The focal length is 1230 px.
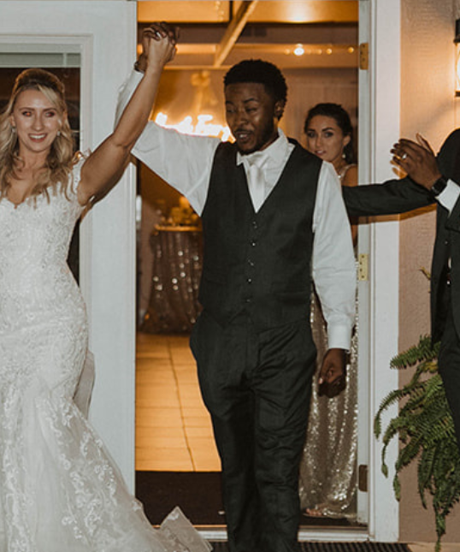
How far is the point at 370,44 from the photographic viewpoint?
5391 mm

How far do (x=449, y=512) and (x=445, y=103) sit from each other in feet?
5.67

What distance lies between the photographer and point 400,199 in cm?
454

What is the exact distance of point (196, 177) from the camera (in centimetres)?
453

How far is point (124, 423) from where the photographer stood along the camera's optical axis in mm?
5508

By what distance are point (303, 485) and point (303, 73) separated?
10.0 metres

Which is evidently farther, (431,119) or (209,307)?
(431,119)

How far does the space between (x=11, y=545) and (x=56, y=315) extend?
0.83 m

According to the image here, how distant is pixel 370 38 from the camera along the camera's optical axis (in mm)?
5393

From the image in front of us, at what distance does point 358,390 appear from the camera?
5631 mm

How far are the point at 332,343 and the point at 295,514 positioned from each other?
0.60 m

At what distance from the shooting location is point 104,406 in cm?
550

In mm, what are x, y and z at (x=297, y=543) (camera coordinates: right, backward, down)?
(224, -4254, 906)

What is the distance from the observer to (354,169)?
21.8 feet

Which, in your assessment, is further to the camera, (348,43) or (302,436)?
(348,43)

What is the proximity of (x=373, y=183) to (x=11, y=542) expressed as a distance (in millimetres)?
2122

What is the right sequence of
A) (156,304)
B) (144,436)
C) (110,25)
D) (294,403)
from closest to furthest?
(294,403)
(110,25)
(144,436)
(156,304)

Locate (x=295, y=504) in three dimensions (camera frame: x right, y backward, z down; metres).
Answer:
(0.22, -4.27, 0.78)

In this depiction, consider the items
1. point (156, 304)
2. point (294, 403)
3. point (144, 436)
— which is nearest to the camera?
point (294, 403)

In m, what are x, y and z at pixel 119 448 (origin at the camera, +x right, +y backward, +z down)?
(-0.50, -5.52, 0.77)

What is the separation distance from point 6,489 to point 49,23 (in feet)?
6.89

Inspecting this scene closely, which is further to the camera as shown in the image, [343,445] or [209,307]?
[343,445]

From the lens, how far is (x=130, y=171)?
17.4ft
